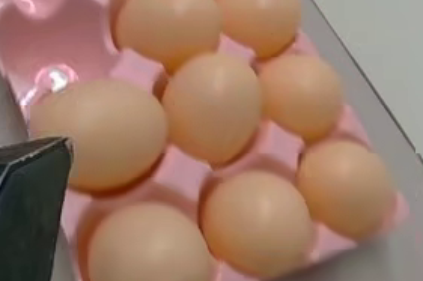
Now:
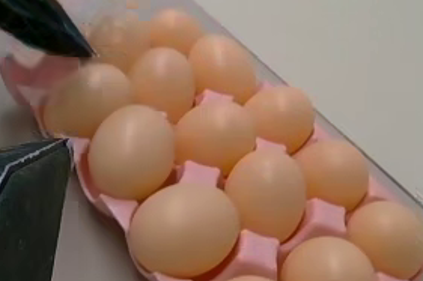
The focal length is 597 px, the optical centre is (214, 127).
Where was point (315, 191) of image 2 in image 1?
[272, 113]
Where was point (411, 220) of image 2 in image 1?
[377, 171]
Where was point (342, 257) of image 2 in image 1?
[277, 205]
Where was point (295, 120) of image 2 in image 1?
[275, 23]
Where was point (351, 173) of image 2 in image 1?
[321, 101]
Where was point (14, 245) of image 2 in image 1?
on the gripper
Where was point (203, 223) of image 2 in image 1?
[120, 132]
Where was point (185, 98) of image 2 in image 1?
out of view
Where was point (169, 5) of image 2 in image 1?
out of view
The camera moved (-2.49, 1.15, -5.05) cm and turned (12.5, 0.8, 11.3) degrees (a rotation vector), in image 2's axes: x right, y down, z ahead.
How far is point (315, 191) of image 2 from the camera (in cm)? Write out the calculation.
Match in image 1: (272, 113)
Lens distortion: small
With the camera's turn undone = (272, 113) rotated by (-12.5, -0.8, -11.3) degrees = (274, 233)
Disparity in y = 233 - 191 = 42 px
Pixels from centre = 233 - 127 = 106 px
Depth = (focal length * move down - pixels from centre * move ahead) / disparity = (597 * 1.15 - 106 * (-5.05)) / 42 = (686.55 - (-535.3)) / 42 = 1221.85 / 42 = 29.1 cm
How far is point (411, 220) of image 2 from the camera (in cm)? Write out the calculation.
Match in image 1: (377, 171)
Lens distortion: small
With the camera's turn undone = (377, 171) rotated by (-12.5, -0.8, -11.3) degrees = (392, 271)
Disparity in y = 271 - 220 = 51 px
Pixels from centre = 271 - 127 = 144 px
Depth = (focal length * move down - pixels from centre * move ahead) / disparity = (597 * 1.15 - 144 * (-5.05)) / 51 = (686.55 - (-727.2)) / 51 = 1413.75 / 51 = 27.7 cm
